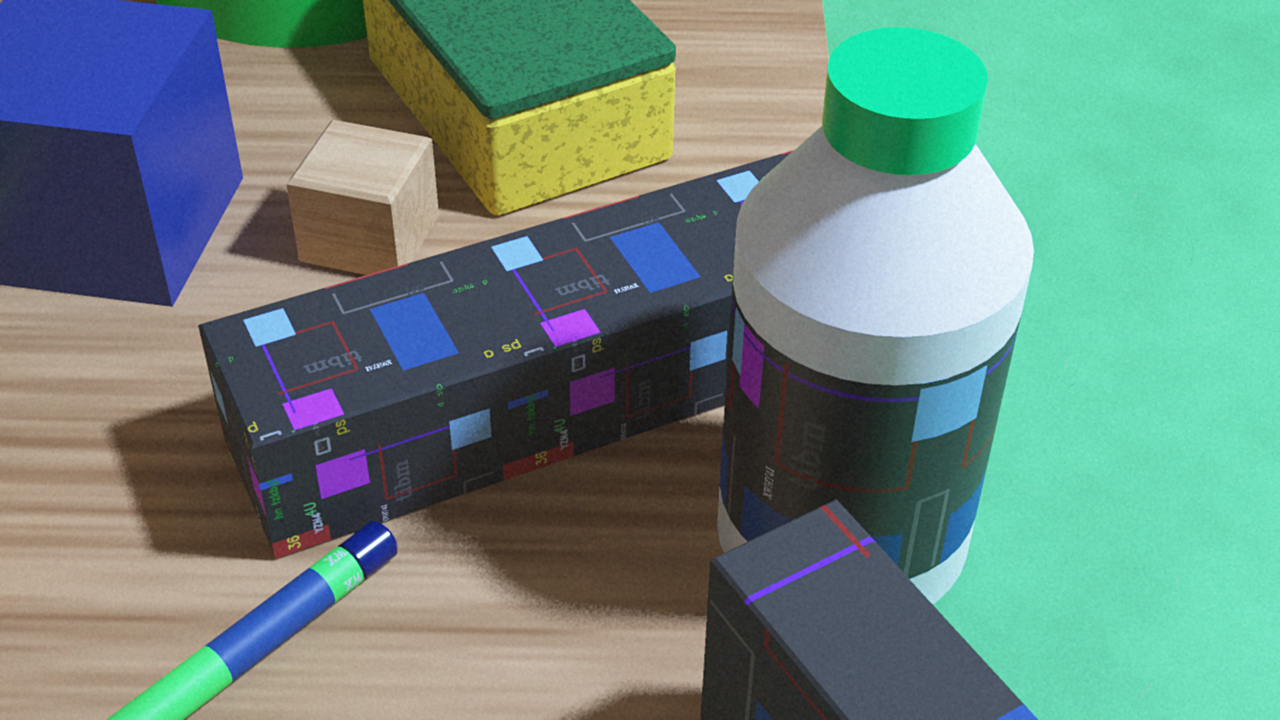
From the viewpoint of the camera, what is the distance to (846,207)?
32.6 cm

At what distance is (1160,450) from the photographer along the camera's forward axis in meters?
0.435

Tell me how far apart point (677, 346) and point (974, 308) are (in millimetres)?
104

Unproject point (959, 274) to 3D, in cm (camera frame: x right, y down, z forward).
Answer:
(6.1, -1.6, 32.8)

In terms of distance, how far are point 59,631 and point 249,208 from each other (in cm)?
15.3

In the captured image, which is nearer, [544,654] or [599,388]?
[544,654]

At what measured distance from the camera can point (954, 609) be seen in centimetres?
39.8

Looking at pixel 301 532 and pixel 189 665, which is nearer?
pixel 189 665

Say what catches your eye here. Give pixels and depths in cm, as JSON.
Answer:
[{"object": "bottle", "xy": [875, 311], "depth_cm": 32.7}]

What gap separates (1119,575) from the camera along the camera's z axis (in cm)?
40.6

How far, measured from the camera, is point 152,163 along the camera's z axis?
1.449ft

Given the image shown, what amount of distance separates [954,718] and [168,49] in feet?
0.915

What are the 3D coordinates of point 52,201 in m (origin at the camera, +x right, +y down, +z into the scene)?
(-0.154, -0.041, 0.447)

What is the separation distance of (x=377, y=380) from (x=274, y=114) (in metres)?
0.170

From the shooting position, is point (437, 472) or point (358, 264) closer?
point (437, 472)

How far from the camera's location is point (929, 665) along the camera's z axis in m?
0.306

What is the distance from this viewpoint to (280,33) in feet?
1.816

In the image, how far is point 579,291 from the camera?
1.358ft
